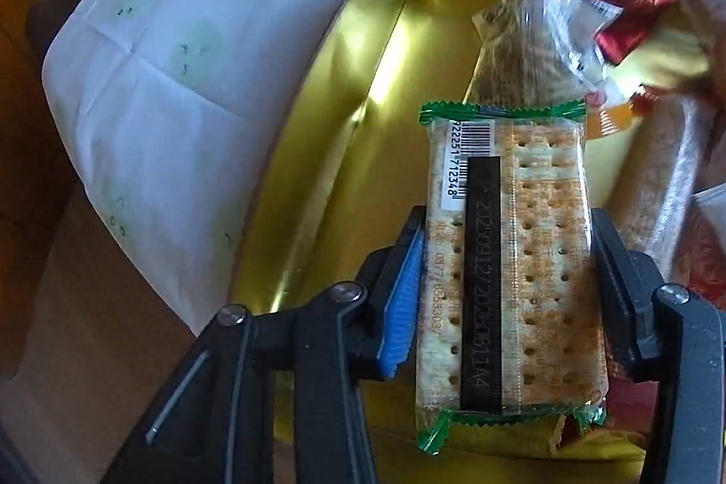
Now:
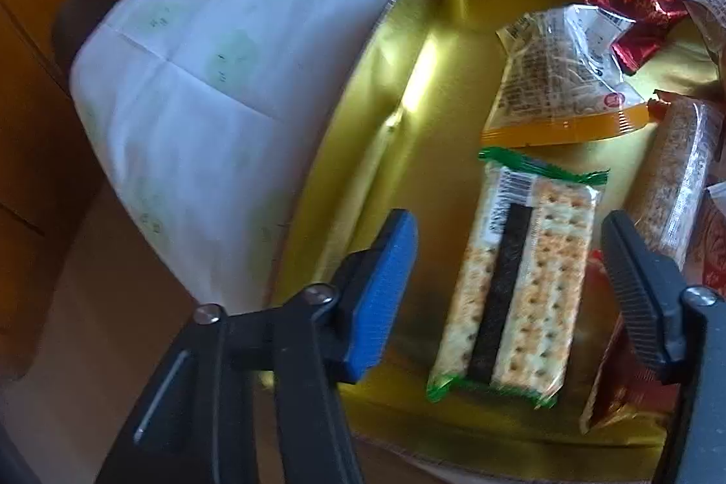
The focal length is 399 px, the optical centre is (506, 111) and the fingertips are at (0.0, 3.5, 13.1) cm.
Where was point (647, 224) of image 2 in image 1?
[630, 235]
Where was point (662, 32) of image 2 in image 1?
[648, 20]
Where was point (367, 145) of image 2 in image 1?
[330, 144]
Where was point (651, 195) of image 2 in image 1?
[635, 201]
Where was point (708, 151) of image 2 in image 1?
[697, 153]
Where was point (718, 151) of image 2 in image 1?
[708, 153]
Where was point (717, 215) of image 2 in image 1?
[705, 223]
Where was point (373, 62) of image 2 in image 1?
[336, 50]
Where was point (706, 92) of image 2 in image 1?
[695, 87]
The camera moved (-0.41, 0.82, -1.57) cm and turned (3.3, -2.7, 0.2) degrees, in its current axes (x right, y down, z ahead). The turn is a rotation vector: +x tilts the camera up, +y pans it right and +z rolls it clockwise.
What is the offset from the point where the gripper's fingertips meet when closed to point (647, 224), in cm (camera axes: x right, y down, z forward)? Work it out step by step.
In image 1: (630, 235)
Lens distortion: small
Without the rotation = (630, 235) rotated by (-3.3, 2.7, -0.2) degrees = (654, 262)
Shift in y = 262 - 224 = 38 px
Pixels from centre = 262 - 111 = 151 px
Depth = (focal length × move down - pixels from centre × move ahead) / shift = (399 × 0.82 - 151 × (-1.57)) / 38 = (327.18 - (-237.07)) / 38 = 564.25 / 38 = 14.8 cm
Right of the camera ≈ 5.6 cm
Down from the camera ≈ 4.5 cm
From the fingertips = (right, down, depth) - fingertips = (5.6, 4.5, 14.8) - (0.0, 3.5, 13.1) = (5.6, 1.0, 1.7) cm
Between the fingers? no
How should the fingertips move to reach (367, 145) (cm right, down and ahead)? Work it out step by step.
In image 1: (330, 144)
Lens distortion: small
Without the rotation = (330, 144) rotated by (-3.3, 2.7, -0.2) degrees = (351, 167)
Shift in y = 167 - 145 = 22 px
Pixels from centre = 167 - 111 = 56 px
Depth = (focal length × move down - pixels from centre × move ahead) / shift = (399 × 0.82 - 56 × (-1.57)) / 22 = (327.18 - (-87.92)) / 22 = 415.1 / 22 = 18.9 cm
Right of the camera ≈ -6.9 cm
Down from the camera ≈ 1.7 cm
From the fingertips = (right, down, depth) - fingertips = (-6.9, 1.7, 18.9) - (0.0, 3.5, 13.1) = (-6.9, -1.8, 5.8) cm
Between the fingers? no
